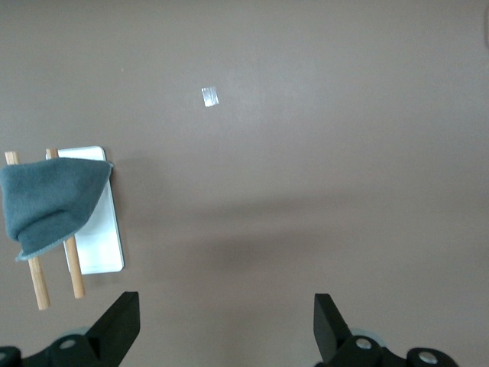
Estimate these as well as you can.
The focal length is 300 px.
Q: Which one, up or down in the camera frame, makes the tool point straight at the cloth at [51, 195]?
A: up
Q: Could you tell me how far to the left or right the cloth is from the fingers, in centimetres?
A: left 27.5 cm
Q: Give the along-axis distance from the fingertip plane to the cloth. Give it in centimetres.
A: approximately 26.6 cm
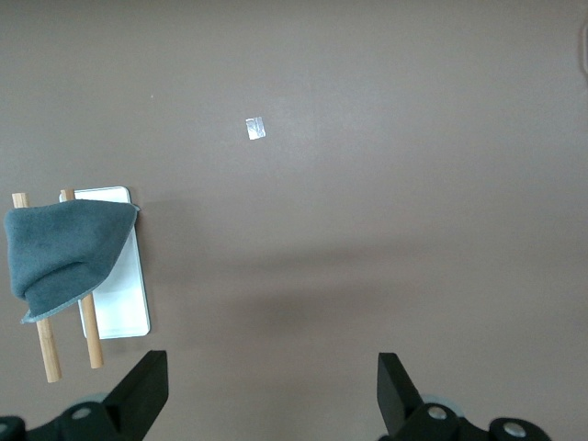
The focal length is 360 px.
Q: Which one, up or down in the camera frame, makes the tool point straight at the cloth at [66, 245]?
A: up
Q: Could you tell me how far to the left or right the cloth is from the fingers, in centimetres?
A: left 27.1 cm
Q: Give the along-axis distance from the fingertip plane to the cloth. Give it in centimetres.
A: approximately 26.8 cm
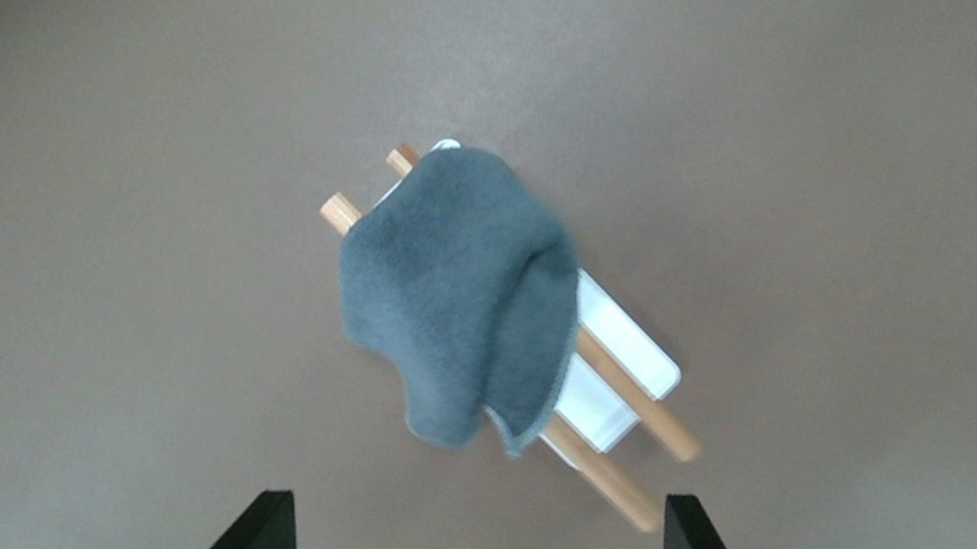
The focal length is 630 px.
Q: Which one, up or down in the camera frame, makes the tool point straight at the dark grey cloth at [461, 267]?
A: up
Q: Could you tell me how far to the left or right the dark grey cloth is from the fingers, in centimetres?
A: left 1.9 cm
Q: Give the along-axis distance from the fingertip plane to the dark grey cloth. Give it in centimetres.
A: approximately 14.2 cm
